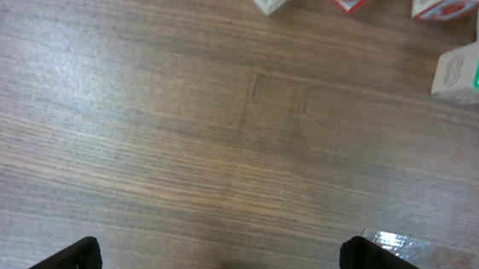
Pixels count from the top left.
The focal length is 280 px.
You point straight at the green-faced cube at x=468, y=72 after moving 15 centimetres right and 4 centimetres up.
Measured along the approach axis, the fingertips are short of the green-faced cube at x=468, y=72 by 10 centimetres.
